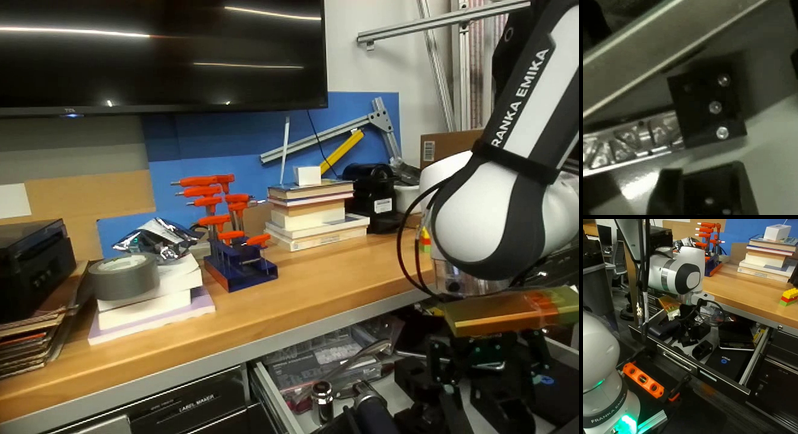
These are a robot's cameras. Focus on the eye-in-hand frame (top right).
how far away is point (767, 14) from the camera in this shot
225 mm
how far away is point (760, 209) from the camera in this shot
241 mm
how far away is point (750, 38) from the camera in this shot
231 mm
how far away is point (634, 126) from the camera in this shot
236 mm
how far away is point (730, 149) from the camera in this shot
240 mm
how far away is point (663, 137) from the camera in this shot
235 mm
